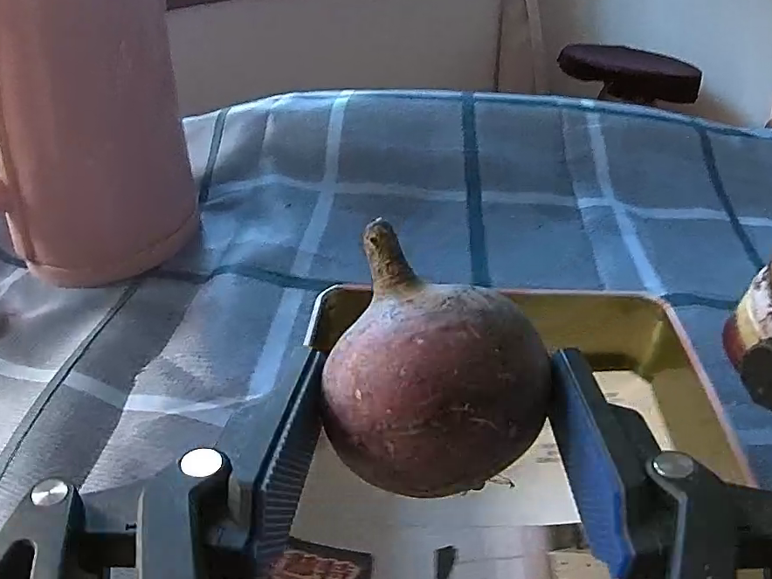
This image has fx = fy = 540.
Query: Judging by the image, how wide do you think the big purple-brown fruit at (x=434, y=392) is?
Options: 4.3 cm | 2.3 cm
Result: 4.3 cm
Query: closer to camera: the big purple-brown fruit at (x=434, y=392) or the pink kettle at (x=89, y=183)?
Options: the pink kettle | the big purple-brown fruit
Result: the big purple-brown fruit
